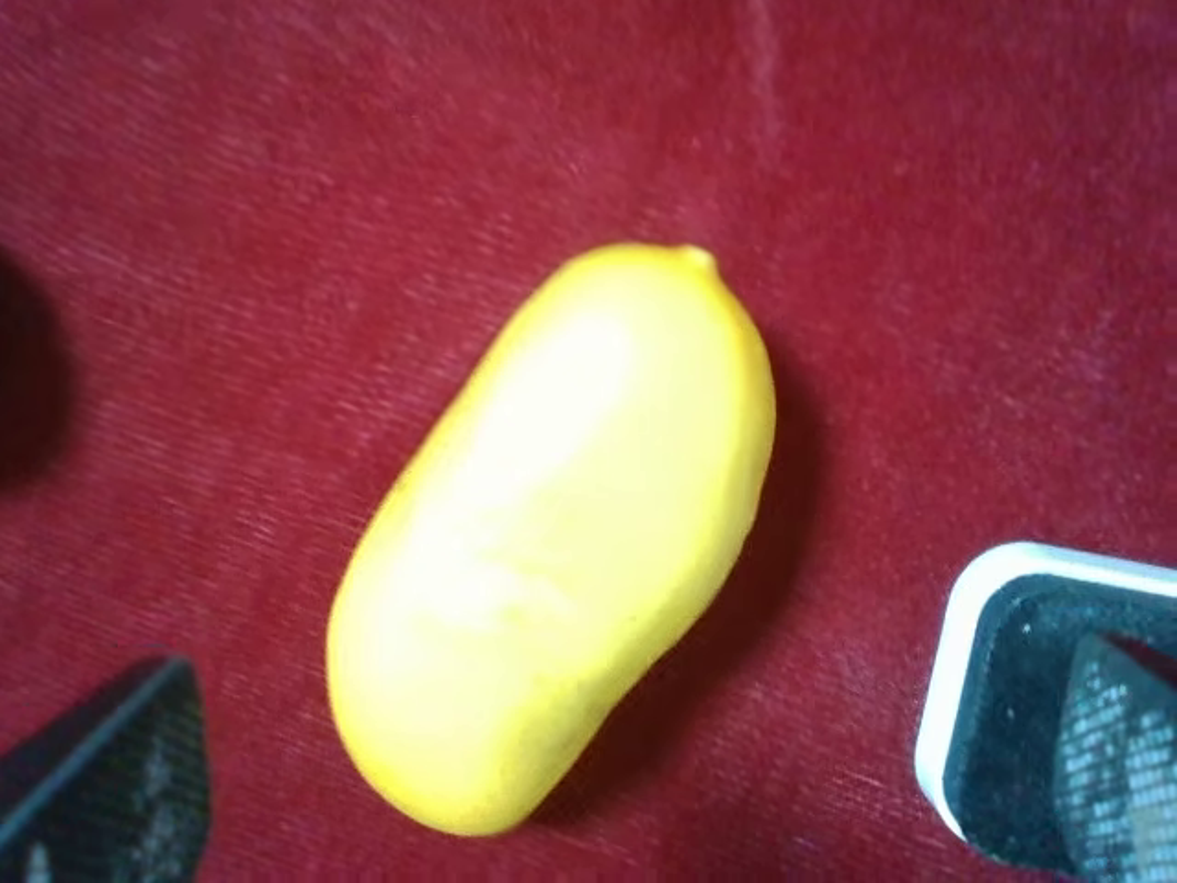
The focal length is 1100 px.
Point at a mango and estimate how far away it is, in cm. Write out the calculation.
Position in the image: (565, 523)
Edge pixels: (378, 790), (728, 292)
Size in the image = √((728 - 378)² + (790 - 292)²) = 609 px
Real size ≈ 11.1 cm
Depth = focal length · real size / size in the image = 1100 · 11.1 / 609 = 20.0 cm
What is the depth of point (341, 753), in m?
0.251
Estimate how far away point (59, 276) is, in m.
0.249
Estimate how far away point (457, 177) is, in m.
0.239
